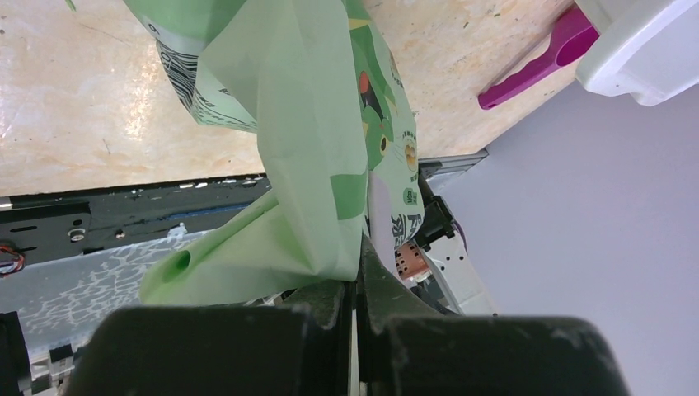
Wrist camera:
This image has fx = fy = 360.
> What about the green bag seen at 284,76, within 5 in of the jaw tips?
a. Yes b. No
a.
